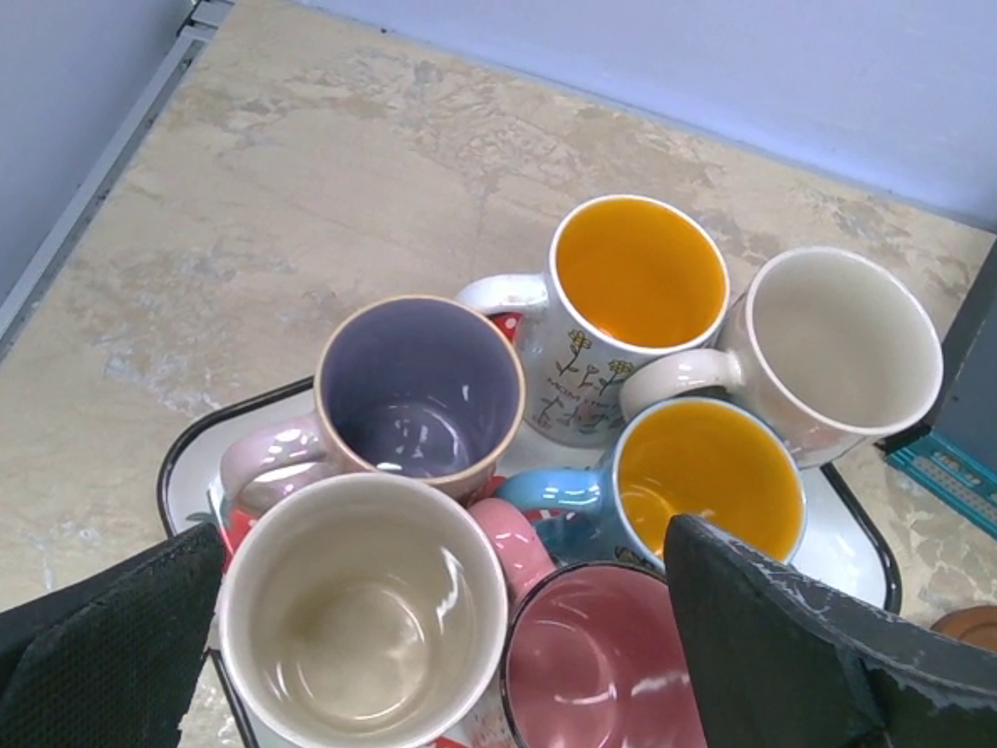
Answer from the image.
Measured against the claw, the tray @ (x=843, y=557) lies right.
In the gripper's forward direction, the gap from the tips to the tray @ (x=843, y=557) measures 13.5 centimeters.
